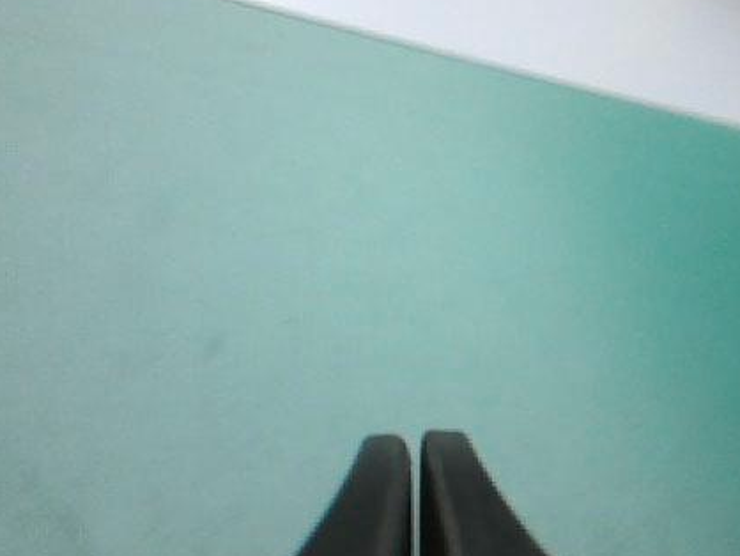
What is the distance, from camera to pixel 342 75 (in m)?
0.442

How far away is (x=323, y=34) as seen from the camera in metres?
0.452

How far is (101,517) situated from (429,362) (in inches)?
5.90

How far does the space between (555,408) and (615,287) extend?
10.1 cm

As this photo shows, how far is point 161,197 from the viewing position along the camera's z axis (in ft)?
1.134

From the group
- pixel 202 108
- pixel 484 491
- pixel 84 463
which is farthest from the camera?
pixel 202 108

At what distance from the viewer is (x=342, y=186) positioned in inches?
15.73

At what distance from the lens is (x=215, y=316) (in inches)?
12.97

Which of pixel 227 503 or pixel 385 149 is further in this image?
pixel 385 149

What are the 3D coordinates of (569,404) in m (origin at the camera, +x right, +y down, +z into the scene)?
(0.092, 0.058, 0.401)

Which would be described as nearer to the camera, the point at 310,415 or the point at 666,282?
the point at 310,415

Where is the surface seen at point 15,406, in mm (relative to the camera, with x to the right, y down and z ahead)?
(-109, 39, 276)

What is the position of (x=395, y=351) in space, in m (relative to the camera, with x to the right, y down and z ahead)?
(0.011, 0.031, 0.364)

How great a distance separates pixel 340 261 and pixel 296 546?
0.125 meters

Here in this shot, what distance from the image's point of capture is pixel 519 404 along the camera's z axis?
38.5cm

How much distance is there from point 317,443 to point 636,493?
0.160m

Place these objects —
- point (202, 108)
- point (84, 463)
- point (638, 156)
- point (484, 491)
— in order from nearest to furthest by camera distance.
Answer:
point (484, 491) → point (84, 463) → point (202, 108) → point (638, 156)

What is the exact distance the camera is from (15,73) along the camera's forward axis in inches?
13.57

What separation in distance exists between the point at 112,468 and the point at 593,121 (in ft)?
1.241

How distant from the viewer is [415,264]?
15.62 inches

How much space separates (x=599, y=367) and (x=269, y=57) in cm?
21.9

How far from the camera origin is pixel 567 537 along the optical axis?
1.181 ft
